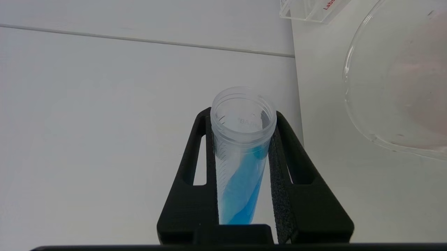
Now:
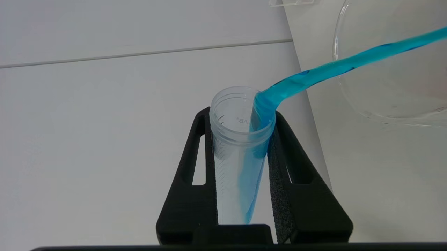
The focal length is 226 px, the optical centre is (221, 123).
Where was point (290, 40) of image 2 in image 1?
[292, 56]
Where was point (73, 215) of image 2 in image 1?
[29, 200]
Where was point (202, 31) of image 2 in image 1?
[205, 30]
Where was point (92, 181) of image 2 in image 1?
[59, 166]
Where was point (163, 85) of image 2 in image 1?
[156, 77]
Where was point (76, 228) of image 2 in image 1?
[29, 215]
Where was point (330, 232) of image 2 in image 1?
on the gripper
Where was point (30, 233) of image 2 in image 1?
out of view
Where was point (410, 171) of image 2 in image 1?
[396, 208]
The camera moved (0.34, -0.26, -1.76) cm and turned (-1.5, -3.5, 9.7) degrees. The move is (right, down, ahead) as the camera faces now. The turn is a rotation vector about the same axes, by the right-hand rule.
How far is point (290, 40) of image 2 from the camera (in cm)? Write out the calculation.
Match in image 1: (292, 56)
Lens distortion: small
Without the rotation = (292, 56) rotated by (1.5, 3.5, -9.7) degrees = (295, 36)
Shift in x = 295 − 290 = 5 px, too small to triangulate
Depth by eye ≈ 44.2 cm
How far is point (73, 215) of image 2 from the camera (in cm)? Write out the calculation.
Match in image 1: (29, 200)
Lens distortion: small
Without the rotation = (29, 200) rotated by (1.5, 3.5, -9.7) degrees = (67, 218)
Shift in x = 67 − 73 = -6 px, too small to triangulate
Depth by eye ≈ 32.8 cm
